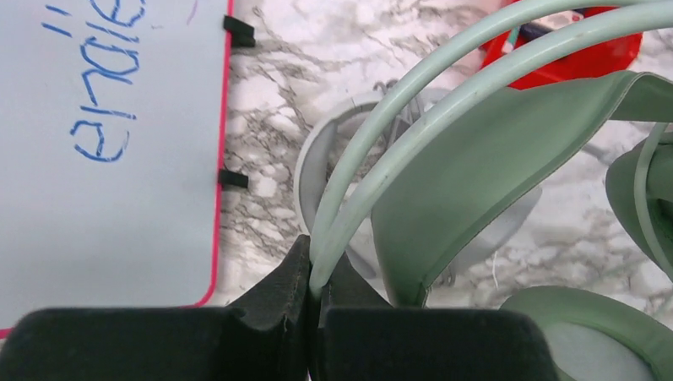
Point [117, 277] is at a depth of 0.269m.
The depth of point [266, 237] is 0.359m.
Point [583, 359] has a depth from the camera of 0.186m.
